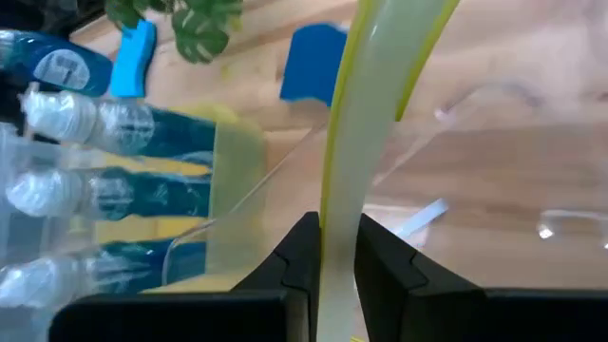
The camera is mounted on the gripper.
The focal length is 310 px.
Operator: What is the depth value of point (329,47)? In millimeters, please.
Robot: 262
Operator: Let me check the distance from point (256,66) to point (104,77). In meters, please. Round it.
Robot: 0.31
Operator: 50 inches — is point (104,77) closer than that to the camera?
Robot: Yep.
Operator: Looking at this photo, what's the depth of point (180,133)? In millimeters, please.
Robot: 229
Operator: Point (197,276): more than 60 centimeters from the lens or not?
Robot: Nope.
